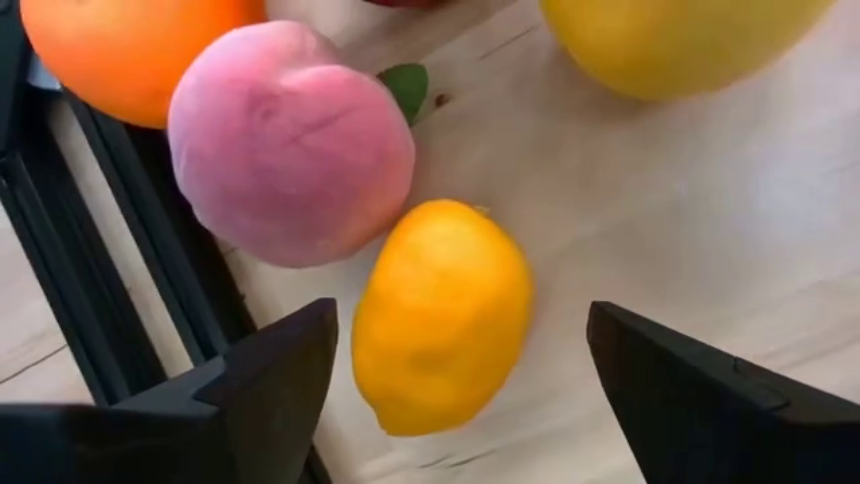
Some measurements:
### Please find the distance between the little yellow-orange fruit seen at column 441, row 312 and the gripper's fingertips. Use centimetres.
2.2 centimetres

